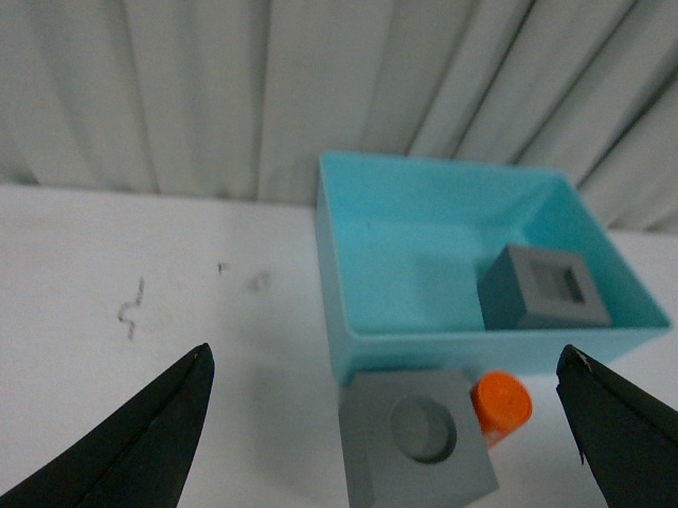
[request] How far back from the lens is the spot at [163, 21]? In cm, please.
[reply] Somewhere near 34.7 cm.
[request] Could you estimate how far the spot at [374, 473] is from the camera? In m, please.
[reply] It's 0.278 m away.
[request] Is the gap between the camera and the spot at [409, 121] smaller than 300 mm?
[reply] No.
